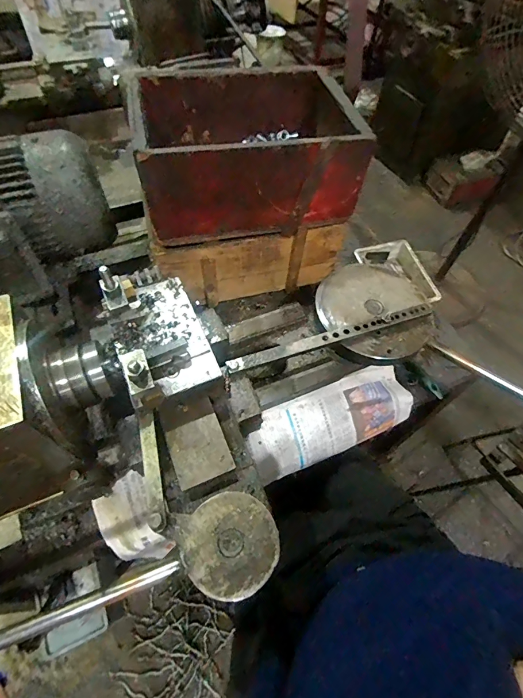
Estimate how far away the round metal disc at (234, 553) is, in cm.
38.9
